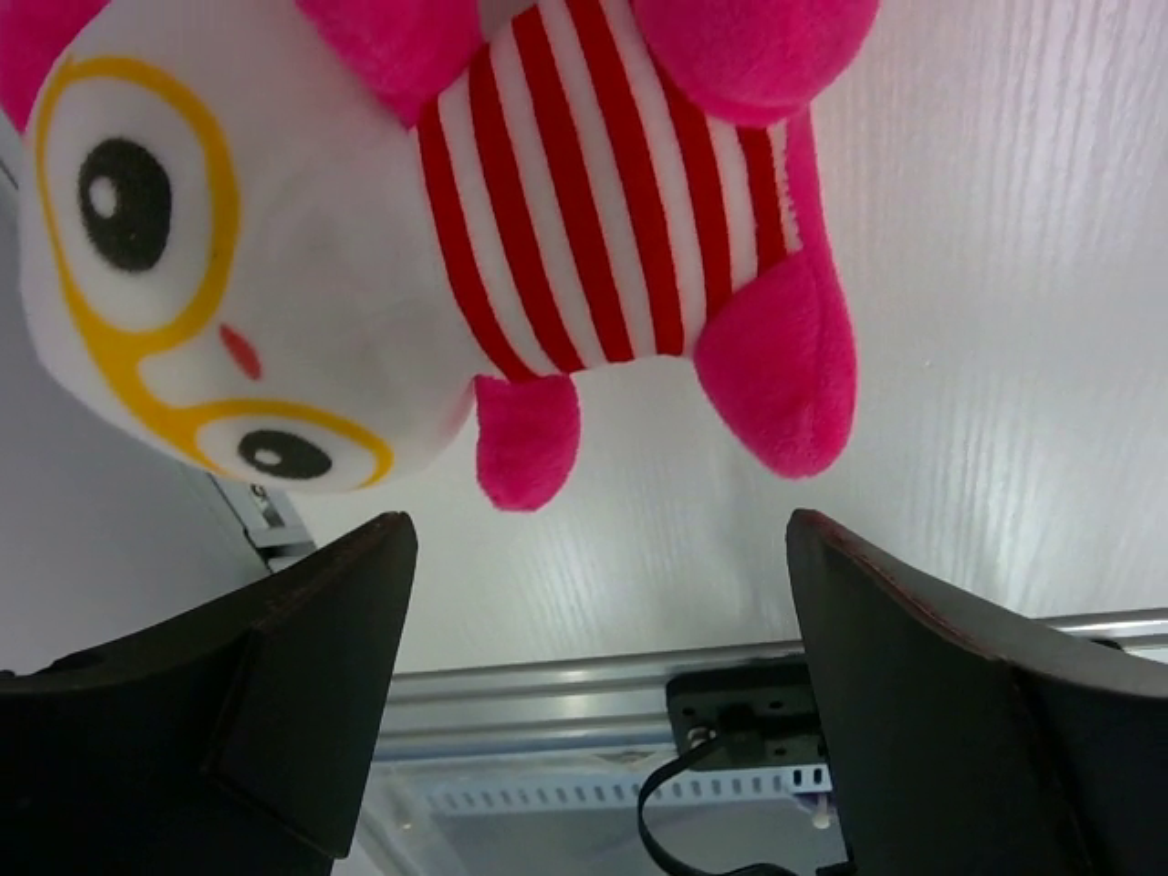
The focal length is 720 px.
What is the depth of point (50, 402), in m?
0.259
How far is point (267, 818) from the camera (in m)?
0.085
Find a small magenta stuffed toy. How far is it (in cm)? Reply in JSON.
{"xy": [322, 227], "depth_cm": 13.4}
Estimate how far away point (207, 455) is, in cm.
16.4
